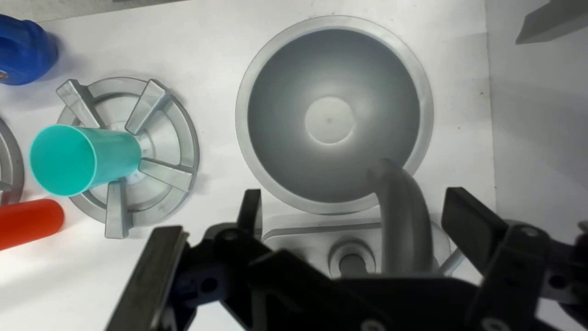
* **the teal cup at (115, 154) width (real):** 0.045 metres
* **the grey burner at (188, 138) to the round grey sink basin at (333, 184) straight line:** 0.129 metres
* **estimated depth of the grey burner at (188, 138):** 0.285 metres
